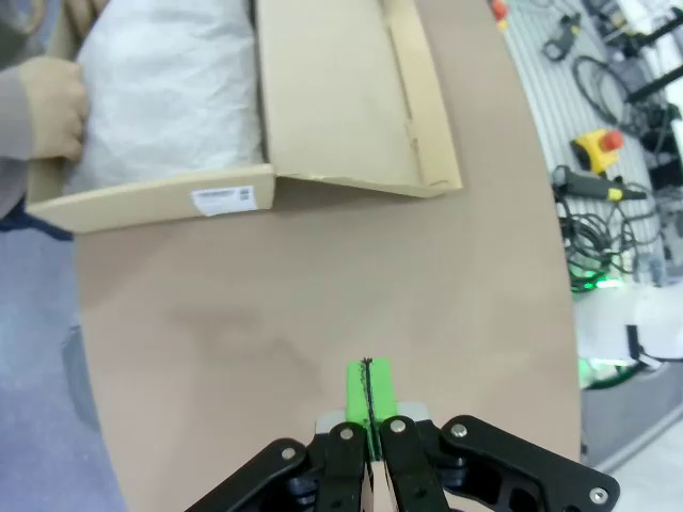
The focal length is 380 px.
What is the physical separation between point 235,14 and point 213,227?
231mm

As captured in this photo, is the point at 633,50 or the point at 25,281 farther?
the point at 25,281

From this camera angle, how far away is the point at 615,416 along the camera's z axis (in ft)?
5.076

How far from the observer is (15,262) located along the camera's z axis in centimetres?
100.4

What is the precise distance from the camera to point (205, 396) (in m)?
0.361

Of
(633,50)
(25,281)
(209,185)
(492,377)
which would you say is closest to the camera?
(209,185)

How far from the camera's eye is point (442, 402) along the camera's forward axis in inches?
16.57

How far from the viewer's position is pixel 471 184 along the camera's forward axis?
1.483 ft

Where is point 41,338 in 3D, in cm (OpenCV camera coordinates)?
(-106.2, 21.2, 101.5)

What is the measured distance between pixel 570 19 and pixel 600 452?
6.162 feet

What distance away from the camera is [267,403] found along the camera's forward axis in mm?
375

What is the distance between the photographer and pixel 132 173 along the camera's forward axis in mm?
286

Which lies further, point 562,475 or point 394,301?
point 394,301

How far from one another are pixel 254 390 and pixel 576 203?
0.635 m

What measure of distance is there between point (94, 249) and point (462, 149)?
444 millimetres

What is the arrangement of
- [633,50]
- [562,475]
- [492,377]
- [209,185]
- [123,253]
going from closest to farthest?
1. [562,475]
2. [209,185]
3. [123,253]
4. [492,377]
5. [633,50]

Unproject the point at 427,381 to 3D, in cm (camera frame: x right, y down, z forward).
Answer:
(8.7, 11.8, 41.8)

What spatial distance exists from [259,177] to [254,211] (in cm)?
11.2

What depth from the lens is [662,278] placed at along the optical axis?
0.676m

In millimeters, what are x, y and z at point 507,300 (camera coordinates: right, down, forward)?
(195, 29, 451)

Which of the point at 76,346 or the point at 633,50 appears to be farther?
the point at 76,346

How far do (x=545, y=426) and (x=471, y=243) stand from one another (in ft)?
0.898

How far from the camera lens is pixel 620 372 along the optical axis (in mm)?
575
